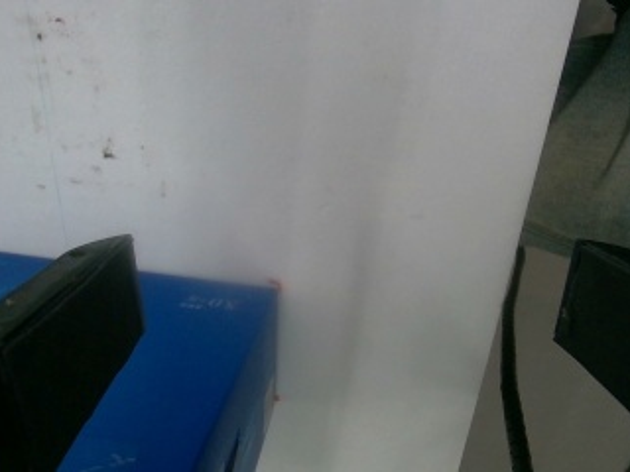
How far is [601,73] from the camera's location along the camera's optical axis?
339 millimetres

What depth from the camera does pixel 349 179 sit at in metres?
0.252

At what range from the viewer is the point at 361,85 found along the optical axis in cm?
23.3

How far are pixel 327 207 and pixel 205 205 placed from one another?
0.255 feet

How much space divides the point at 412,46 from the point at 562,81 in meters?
0.201

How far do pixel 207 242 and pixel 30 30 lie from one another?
0.534ft

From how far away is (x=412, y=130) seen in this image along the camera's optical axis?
0.781 feet

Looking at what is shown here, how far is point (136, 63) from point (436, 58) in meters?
0.168

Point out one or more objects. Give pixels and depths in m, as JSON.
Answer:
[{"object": "blue cardboard box", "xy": [186, 384], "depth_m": 0.193}]

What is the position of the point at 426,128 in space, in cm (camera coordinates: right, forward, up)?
(6.1, 23.7, 5.9)

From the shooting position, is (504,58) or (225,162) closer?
(504,58)

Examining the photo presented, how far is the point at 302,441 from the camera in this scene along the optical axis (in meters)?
0.326

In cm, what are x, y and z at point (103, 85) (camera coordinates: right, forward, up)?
(-12.7, 25.0, 9.0)

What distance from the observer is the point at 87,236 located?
29.0 centimetres

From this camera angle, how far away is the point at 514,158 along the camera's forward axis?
237 millimetres

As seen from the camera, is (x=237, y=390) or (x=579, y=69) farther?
(x=579, y=69)

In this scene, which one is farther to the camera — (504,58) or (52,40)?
(52,40)

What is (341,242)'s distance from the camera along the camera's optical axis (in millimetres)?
266
